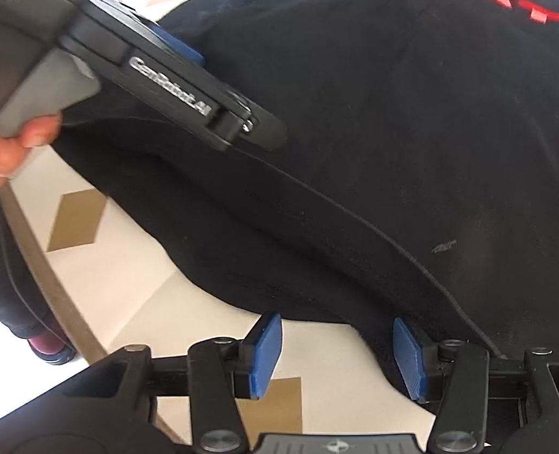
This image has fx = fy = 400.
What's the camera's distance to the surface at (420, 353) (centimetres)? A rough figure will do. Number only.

10

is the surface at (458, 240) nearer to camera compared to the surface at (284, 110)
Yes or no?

Yes

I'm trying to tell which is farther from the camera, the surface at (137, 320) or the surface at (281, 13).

surface at (281, 13)

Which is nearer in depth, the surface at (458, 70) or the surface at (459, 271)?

surface at (459, 271)

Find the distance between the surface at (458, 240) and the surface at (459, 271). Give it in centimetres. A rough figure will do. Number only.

2

